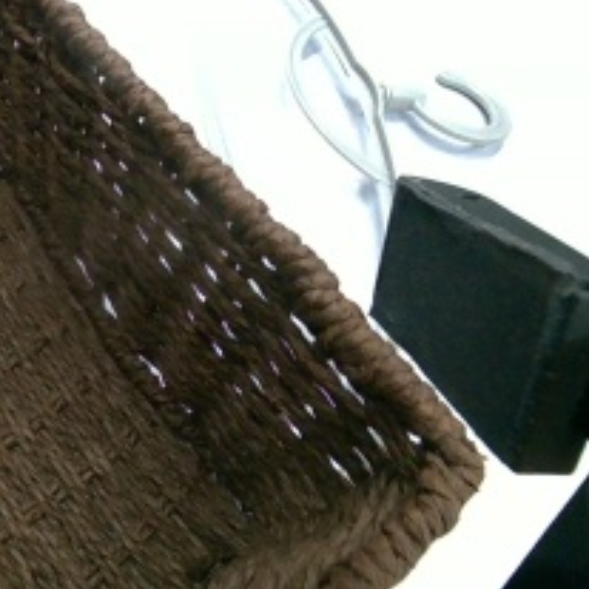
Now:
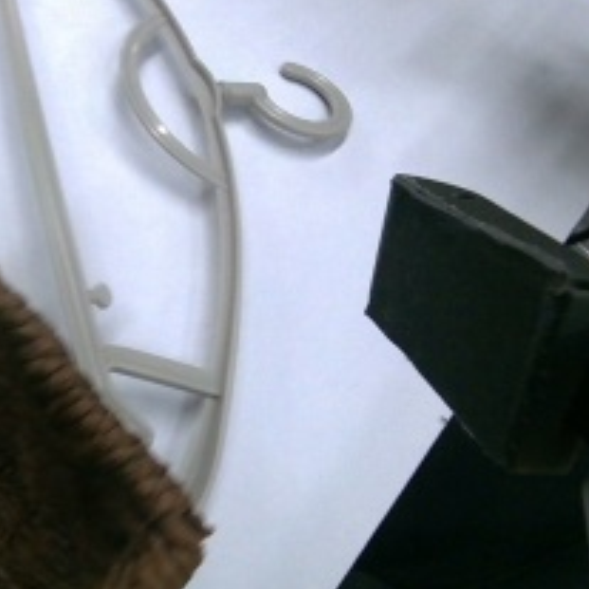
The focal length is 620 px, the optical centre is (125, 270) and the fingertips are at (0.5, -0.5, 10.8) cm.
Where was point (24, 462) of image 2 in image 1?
[221, 414]
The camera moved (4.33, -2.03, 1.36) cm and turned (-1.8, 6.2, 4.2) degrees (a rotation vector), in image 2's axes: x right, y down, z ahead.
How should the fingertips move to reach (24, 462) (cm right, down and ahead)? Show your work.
Match in image 1: (221, 414)
Lens distortion: small
Without the rotation = (221, 414) rotated by (1.8, -6.2, -4.2) degrees = (162, 387)
Disparity in x = 162 − 24 = 138 px
Pixels from centre = 162 − 125 = 37 px
Depth = (focal length × move right − pixels from centre × move ahead) ÷ disparity = (620 × 4.33 − 37 × 1.36) ÷ 138 = (2684.6 − 50.32) ÷ 138 = 2634.28 ÷ 138 = 19.1 cm
Right of the camera = (x − centre x) × depth ÷ focal length = (24 − 125) × 19.1 ÷ 620 = -3.1 cm
Down from the camera = (y − centre y) × depth ÷ focal length = (462 − 270) × 19.1 ÷ 620 = 5.9 cm
From the fingertips = (right, down, depth) − fingertips = (-3.1, 5.9, 19.1) − (0.5, -0.5, 10.8) = (-3.6, 6.4, 8.3) cm
Between the fingers? no
